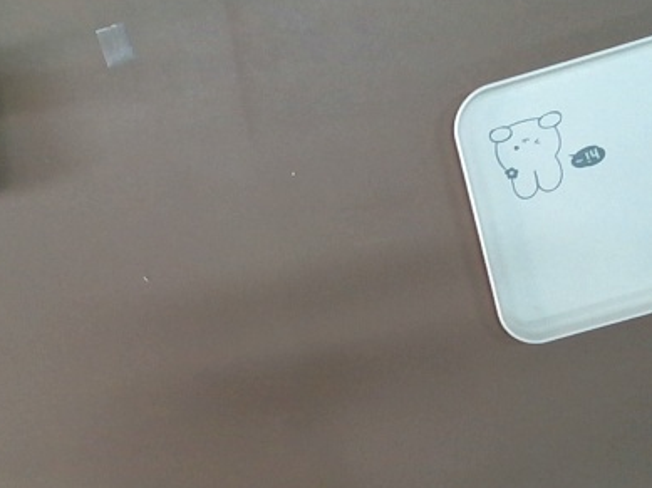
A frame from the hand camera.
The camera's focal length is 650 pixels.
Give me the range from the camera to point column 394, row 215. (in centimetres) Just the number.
54.7
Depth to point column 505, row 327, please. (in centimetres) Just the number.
56.2
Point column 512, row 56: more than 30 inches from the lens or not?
no
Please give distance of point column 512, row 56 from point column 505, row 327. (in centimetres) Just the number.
22.3
